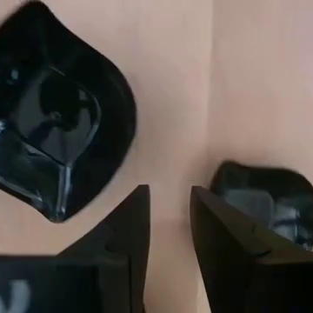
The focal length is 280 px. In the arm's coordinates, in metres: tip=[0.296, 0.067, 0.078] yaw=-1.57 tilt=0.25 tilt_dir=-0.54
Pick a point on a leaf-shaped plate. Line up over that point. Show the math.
Leaf-shaped plate: pixel (46, 130)
Spot straight below the gripper: (144, 166)
Gap right in the picture: about -0.054 m
Gap up in the picture: about 0.026 m
Picture right, in the arm's axes = (cos(yaw), sin(yaw)) = (cos(-1.57), sin(-1.57)) = (0.001, -1.000)
Picture up, in the arm's axes = (-sin(yaw), cos(yaw)) = (1.000, 0.001)
Move = gap right * picture right + gap up * picture up = -0.054 * (0.001, -1.000) + 0.026 * (1.000, 0.001) = (0.026, 0.054) m
Goal = tip + move = (0.296, 0.067) + (0.026, 0.054) = (0.322, 0.121) m
Length of the move = sqrt(0.026^2 + 0.054^2) = 0.060 m
Lined up before the move (within 0.02 m)? 0.060 >= 0.02, so no
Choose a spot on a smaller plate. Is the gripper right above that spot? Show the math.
Smaller plate: pixel (272, 204)
Spot straight below the gripper: (144, 166)
Gap right in the picture: about 0.071 m
Gap up in the picture: about -0.019 m
Picture right, in the arm's axes = (cos(yaw), sin(yaw)) = (cos(-1.57), sin(-1.57)) = (0.001, -1.000)
Picture up, in the arm's axes = (-sin(yaw), cos(yaw)) = (1.000, 0.001)
Move = gap right * picture right + gap up * picture up = 0.071 * (0.001, -1.000) + (-0.019) * (1.000, 0.001) = (-0.019, -0.071) m
Goal = tip + move = (0.296, 0.067) + (-0.019, -0.071) = (0.277, -0.004) m
Length of the move = sqrt((-0.019)^2 + (-0.071)^2) = 0.073 m
Lined up (within 0.02 m)? 0.073 >= 0.02, so no
